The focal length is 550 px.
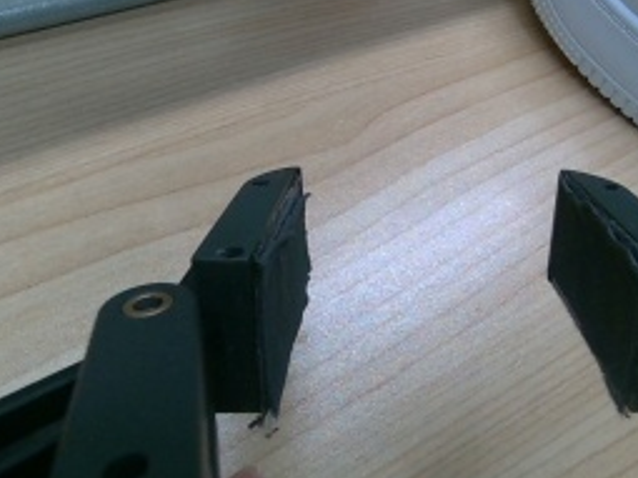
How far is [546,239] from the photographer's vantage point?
157 mm

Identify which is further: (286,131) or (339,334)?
(286,131)

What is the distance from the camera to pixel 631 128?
0.596ft

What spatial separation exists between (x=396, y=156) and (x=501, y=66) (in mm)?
61

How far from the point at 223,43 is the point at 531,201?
0.11 meters

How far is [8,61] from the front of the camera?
16.9 centimetres

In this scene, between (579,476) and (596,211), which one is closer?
(596,211)

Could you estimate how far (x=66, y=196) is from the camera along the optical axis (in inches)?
5.94

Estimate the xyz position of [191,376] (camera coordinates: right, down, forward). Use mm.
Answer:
(-14, 15, 64)

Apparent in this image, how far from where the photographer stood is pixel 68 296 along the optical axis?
139mm

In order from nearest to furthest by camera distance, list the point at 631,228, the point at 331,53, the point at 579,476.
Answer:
the point at 631,228 → the point at 579,476 → the point at 331,53

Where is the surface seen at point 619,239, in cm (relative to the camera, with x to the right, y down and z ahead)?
(4.7, 0.0, 7.9)

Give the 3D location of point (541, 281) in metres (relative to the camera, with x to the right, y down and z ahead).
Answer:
(0.064, 0.012, 0.150)

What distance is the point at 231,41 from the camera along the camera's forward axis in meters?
0.18

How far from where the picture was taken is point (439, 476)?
0.12m

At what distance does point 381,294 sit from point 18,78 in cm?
12.1

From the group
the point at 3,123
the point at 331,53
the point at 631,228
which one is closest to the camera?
the point at 631,228

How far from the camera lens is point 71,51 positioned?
17.3 cm

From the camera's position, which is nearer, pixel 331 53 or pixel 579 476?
pixel 579 476

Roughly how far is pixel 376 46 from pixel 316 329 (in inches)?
4.11

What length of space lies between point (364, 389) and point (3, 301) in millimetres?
86

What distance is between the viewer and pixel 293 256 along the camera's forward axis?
0.10 metres

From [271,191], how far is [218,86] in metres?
0.09
